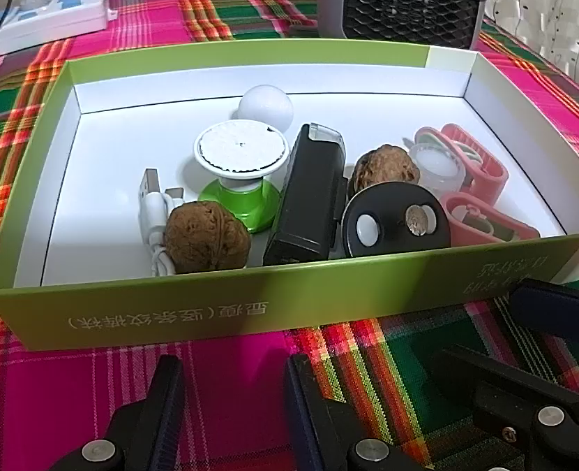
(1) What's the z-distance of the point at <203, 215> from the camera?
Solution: 5.3 in
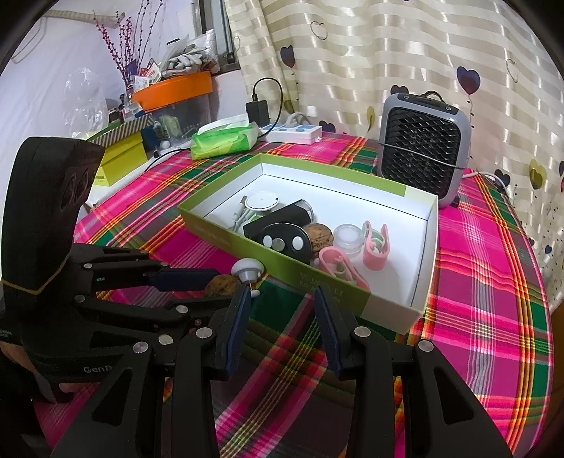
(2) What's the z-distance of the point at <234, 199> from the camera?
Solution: 10.7 in
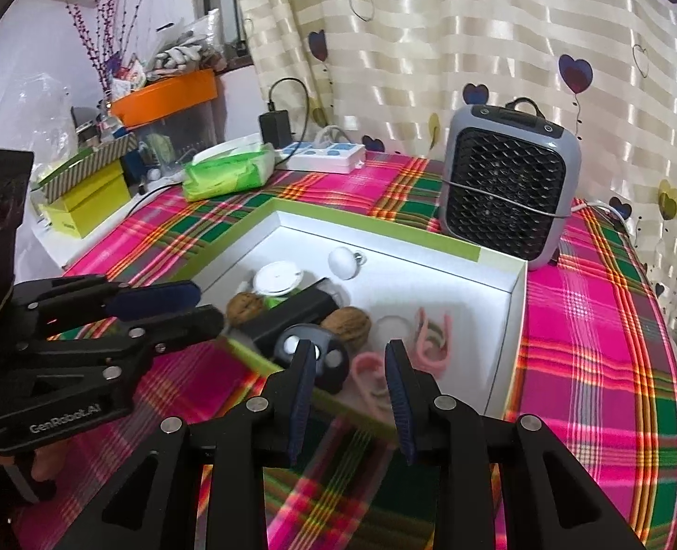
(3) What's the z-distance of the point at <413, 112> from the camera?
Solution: 16.4 in
